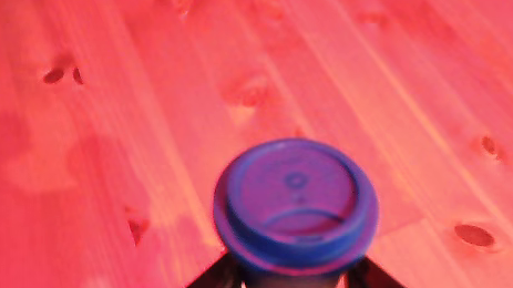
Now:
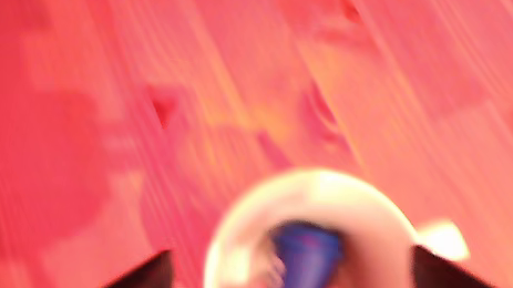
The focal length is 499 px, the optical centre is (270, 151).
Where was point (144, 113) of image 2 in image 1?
[120, 232]
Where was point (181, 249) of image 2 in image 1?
out of view
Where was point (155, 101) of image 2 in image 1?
[131, 222]
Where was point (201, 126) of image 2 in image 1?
[170, 244]
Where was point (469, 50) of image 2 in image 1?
[406, 177]
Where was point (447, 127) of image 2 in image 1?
[390, 245]
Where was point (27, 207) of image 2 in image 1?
out of view
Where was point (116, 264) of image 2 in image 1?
out of view
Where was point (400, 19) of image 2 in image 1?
[347, 151]
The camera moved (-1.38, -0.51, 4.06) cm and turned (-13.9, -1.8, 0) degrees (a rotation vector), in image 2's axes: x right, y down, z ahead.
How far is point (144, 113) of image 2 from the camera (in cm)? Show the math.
Match in image 1: (120, 232)
Lens distortion: small
Corrected for the turn = (120, 232) rotated by (13.9, 1.8, 0) degrees = (138, 110)
Disparity in x = 138 − 144 = -6 px, too small to triangulate
Estimated depth ≈ 28.0 cm
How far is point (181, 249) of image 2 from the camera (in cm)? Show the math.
Match in image 1: out of view, so can't triangulate
Estimated depth ≈ 25.5 cm
